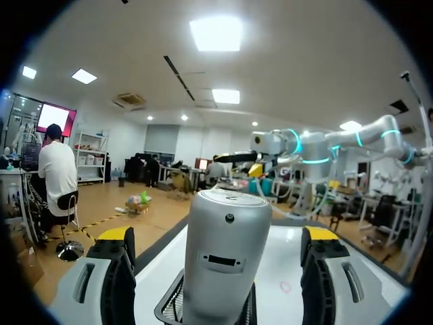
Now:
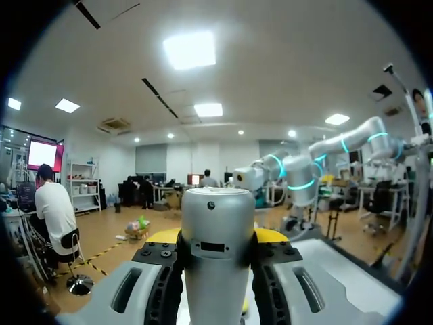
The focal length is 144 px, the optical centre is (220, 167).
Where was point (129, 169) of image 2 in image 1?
[138, 146]
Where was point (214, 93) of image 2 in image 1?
[234, 80]
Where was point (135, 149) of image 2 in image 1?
[147, 127]
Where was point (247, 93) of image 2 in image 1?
[267, 84]
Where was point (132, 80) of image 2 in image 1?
[153, 57]
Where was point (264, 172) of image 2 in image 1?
[282, 141]
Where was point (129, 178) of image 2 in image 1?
[137, 155]
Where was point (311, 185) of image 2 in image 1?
[326, 162]
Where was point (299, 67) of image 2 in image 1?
[321, 66]
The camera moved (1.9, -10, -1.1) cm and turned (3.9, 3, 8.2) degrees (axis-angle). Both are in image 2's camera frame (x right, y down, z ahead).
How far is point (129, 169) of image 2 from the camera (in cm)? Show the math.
In image 1: (138, 146)
Lens distortion: too large to triangulate
Depth ≈ 511.0 cm
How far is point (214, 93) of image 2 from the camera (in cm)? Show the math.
In image 1: (234, 80)
Lens distortion: too large to triangulate
Depth ≈ 247.6 cm
